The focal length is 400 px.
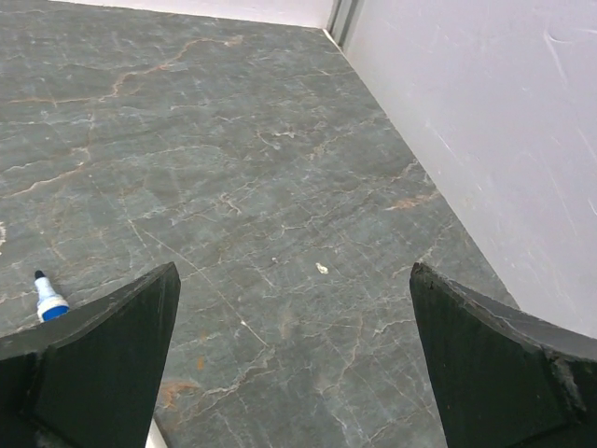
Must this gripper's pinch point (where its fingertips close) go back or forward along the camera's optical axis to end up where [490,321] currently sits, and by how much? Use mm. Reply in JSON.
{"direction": "back", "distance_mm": 60}

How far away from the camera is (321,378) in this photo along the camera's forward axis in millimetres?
233

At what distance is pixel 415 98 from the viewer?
0.448 m

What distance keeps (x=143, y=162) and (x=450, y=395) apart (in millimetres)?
273

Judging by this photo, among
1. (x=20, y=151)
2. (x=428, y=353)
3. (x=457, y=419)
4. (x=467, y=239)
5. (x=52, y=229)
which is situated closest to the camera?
(x=457, y=419)

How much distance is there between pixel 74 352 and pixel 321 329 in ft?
0.623

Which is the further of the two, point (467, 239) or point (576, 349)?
point (467, 239)

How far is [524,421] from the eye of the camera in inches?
2.91

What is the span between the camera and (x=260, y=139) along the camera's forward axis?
36.3 centimetres

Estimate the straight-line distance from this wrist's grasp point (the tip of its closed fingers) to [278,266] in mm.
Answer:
129

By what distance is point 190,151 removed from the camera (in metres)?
0.330

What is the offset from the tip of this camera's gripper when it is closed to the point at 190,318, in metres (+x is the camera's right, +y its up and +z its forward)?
(-0.062, -0.039, 0.088)

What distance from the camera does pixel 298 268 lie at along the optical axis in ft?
0.922

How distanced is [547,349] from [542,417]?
1.2cm

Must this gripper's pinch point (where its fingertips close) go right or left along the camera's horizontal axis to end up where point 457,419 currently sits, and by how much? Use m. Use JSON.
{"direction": "right", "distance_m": 0.043}

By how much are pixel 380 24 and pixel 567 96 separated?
0.263 m

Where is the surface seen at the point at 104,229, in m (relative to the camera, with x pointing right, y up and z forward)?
(-0.127, -0.003, 0.263)

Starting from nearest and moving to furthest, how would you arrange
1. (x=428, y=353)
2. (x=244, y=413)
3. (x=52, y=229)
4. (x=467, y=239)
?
1. (x=428, y=353)
2. (x=244, y=413)
3. (x=52, y=229)
4. (x=467, y=239)

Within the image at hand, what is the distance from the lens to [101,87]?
1.171 feet

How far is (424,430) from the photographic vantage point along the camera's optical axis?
0.748 feet

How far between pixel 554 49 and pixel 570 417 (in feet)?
1.085

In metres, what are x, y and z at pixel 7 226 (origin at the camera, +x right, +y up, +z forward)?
(-0.180, -0.001, 0.248)

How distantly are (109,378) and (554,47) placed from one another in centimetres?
36.2

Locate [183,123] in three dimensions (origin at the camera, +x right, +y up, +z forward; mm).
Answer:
(-100, 87, 351)

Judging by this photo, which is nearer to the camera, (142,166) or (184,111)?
(142,166)

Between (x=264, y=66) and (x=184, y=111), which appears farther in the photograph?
(x=264, y=66)

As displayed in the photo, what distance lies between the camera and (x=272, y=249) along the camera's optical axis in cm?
28.6
